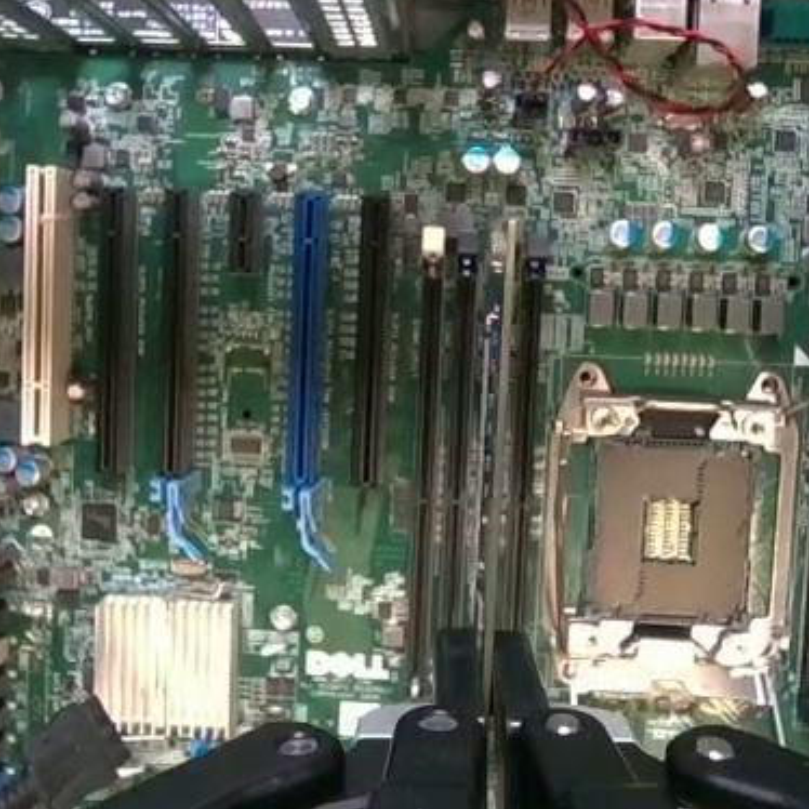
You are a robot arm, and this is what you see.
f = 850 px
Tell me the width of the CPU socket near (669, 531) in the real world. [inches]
My estimate is 3.1 inches.
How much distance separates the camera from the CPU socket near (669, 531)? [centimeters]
It's roughly 26.9 centimeters from the lens.
